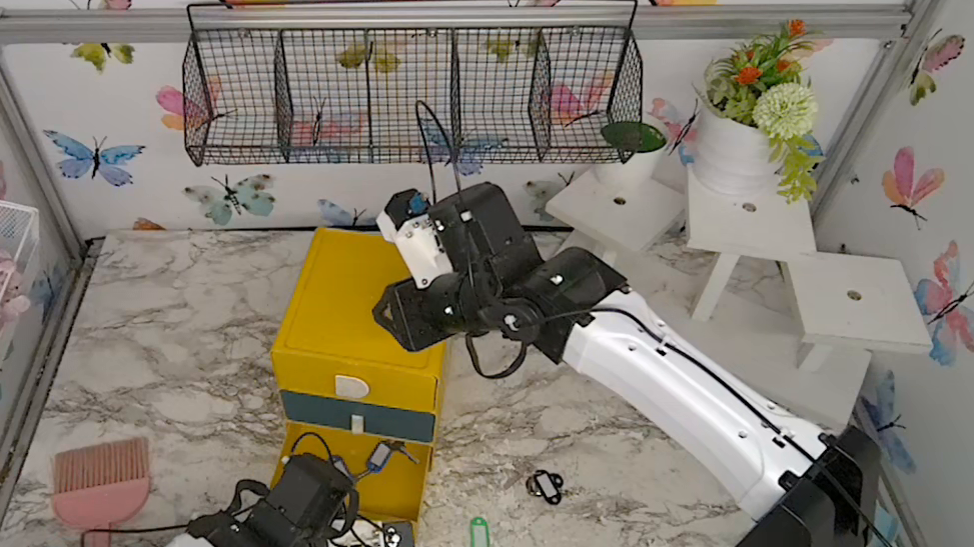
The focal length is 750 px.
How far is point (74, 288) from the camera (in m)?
1.236
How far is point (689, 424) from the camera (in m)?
0.524
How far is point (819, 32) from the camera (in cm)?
85.8
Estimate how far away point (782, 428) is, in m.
0.503
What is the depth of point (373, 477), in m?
0.967
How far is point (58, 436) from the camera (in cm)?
101.6
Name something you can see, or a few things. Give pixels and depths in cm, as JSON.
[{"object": "green tag key bunch", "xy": [480, 530], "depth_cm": 92.8}, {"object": "black key ring bunch", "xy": [546, 484], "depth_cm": 96.3}, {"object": "small white pot green plant", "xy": [633, 146], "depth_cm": 105.7}, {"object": "white pot with flowers", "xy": [758, 130], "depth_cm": 86.3}, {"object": "white tiered step shelf", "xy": [808, 325], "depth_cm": 92.9}]
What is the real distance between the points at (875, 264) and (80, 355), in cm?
110.2
